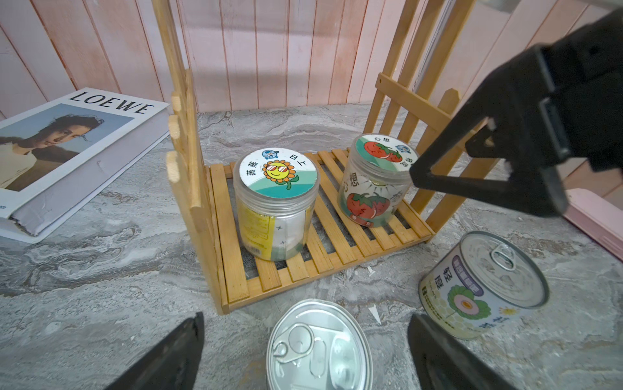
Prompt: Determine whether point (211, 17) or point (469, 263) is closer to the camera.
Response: point (469, 263)

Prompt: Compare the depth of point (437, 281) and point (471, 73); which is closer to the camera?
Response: point (437, 281)

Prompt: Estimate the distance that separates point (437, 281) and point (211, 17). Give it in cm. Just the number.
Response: 56

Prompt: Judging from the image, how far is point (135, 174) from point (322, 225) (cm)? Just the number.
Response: 29

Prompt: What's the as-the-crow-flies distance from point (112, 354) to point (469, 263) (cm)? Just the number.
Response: 32

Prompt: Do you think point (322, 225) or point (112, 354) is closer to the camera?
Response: point (112, 354)

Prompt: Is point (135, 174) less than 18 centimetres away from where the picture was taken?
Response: No.

